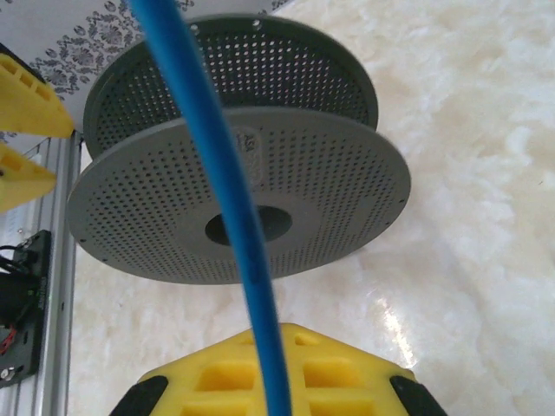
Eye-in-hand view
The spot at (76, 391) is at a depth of 14.0 inches.
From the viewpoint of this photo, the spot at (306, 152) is 6.0 inches away.
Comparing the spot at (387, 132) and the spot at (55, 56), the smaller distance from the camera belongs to the spot at (387, 132).
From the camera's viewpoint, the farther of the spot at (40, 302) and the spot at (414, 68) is the spot at (40, 302).
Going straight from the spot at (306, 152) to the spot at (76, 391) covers 14.7 inches.
